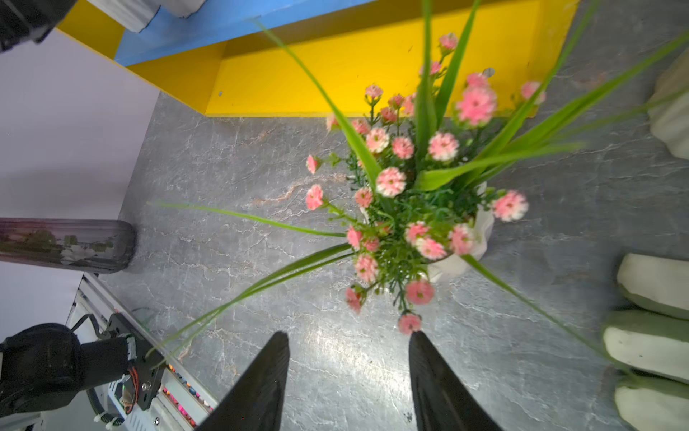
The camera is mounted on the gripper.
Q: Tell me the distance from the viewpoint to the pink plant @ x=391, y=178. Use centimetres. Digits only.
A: 9.6
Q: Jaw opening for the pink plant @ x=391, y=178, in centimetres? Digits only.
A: 1.1
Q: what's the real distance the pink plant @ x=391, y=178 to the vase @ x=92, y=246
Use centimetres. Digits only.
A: 59.6
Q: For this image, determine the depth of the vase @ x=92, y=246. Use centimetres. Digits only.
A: 43.9
